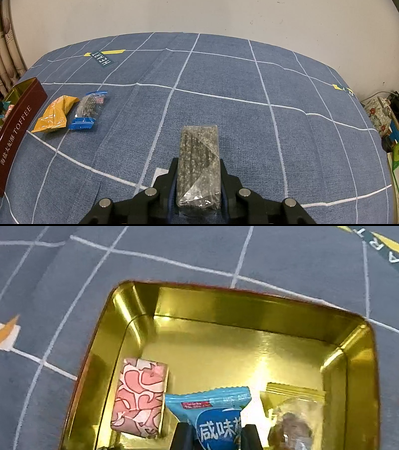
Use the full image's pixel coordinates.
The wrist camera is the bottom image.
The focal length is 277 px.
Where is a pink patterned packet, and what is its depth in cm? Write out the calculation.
Location: (141, 397)
Edge pixels: (133, 435), (147, 360)
Apparent size = sqrt((147 - 133)^2 + (435 - 360)^2) = 76 px
Actual size: about 4.8 cm
Depth = focal length * actual size / apparent size = 277 * 4.8 / 76 = 17.5 cm
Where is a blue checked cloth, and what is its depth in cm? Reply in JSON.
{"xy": [200, 227], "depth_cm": 25.8}
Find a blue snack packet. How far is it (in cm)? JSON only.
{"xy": [216, 431], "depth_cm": 11.9}
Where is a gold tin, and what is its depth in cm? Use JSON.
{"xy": [353, 344], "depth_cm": 18.4}
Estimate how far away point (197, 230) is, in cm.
25.6
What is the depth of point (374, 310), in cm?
22.6
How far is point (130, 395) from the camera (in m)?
0.17
